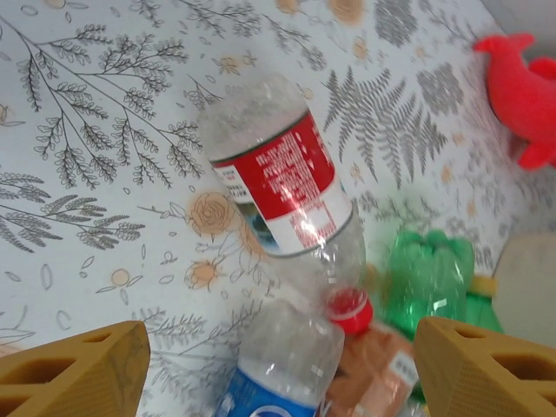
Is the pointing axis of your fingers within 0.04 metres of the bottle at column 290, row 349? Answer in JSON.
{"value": false}
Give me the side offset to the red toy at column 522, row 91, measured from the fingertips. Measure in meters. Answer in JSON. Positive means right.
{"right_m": 0.25}
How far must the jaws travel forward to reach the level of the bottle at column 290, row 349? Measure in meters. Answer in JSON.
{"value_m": 0.08}
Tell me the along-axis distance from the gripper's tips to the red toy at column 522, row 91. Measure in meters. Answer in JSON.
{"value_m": 0.30}
